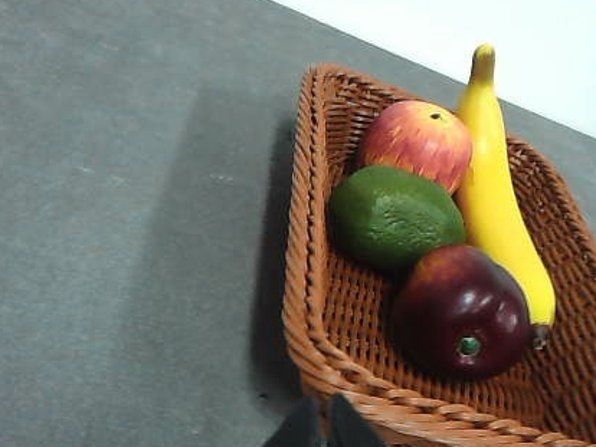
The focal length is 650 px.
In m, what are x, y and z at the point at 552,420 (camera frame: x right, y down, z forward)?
(0.130, 0.101, 0.327)

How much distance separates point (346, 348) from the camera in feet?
1.02

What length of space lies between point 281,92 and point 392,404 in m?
0.36

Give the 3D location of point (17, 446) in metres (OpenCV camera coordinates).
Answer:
(-0.096, 0.077, 0.227)

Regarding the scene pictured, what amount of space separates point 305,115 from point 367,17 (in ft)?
1.26

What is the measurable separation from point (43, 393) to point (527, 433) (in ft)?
0.59

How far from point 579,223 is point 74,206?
301mm

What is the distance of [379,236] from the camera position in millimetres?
340

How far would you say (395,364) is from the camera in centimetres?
31.7

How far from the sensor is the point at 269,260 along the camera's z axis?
1.181 ft

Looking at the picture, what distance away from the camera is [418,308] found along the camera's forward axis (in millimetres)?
298

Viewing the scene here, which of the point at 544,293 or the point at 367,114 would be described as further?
the point at 367,114

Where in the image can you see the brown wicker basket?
[343, 345]

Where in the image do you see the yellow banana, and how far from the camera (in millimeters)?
(497,200), 408 millimeters

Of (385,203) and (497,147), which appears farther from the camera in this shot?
(497,147)

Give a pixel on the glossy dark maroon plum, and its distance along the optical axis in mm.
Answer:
[461, 314], 290 mm

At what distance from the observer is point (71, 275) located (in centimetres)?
29.8

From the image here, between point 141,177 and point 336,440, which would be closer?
point 336,440

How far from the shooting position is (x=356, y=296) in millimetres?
345

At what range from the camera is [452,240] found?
1.167ft
